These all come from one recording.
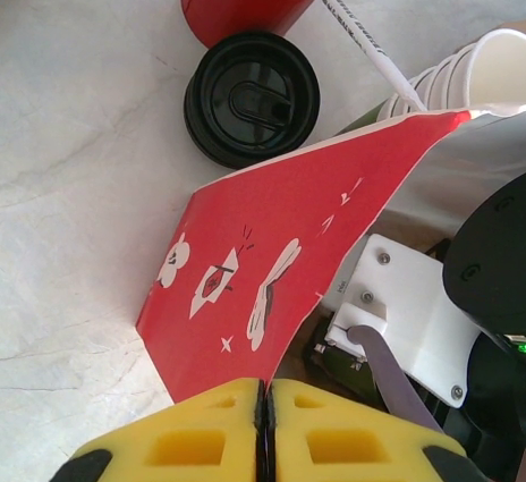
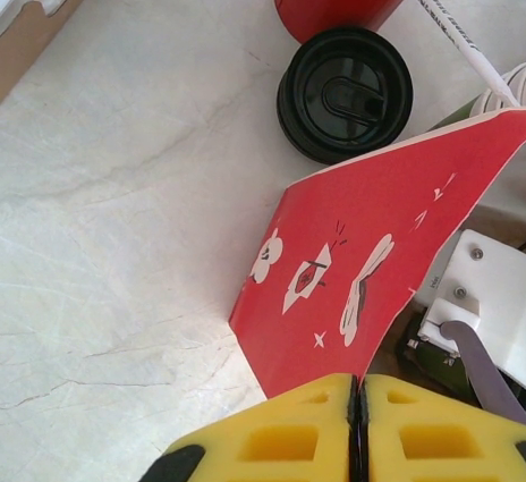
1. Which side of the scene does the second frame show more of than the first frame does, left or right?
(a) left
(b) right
(a)
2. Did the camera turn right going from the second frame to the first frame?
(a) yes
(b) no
(a)
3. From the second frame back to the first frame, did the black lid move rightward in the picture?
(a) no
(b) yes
(a)
